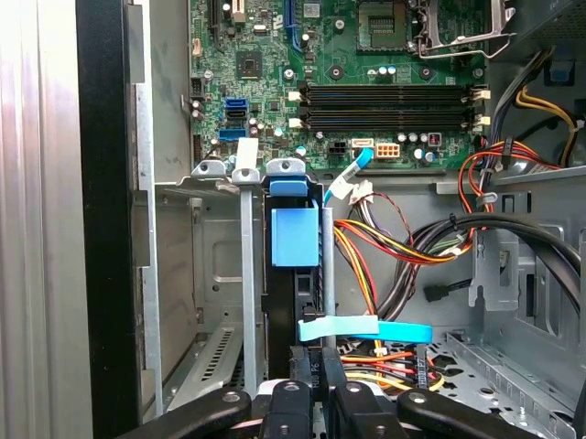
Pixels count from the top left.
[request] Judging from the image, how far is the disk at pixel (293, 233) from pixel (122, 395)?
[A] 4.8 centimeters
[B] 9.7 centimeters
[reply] B
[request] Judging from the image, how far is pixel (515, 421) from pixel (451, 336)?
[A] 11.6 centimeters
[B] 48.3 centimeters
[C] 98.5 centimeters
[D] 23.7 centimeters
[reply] A
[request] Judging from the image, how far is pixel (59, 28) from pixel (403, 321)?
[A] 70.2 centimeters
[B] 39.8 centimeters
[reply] B
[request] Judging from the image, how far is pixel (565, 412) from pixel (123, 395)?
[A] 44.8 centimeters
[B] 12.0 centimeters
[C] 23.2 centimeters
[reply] C
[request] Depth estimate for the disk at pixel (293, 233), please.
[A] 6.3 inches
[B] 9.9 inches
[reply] A
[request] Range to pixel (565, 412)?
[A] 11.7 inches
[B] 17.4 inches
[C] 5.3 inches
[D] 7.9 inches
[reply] D
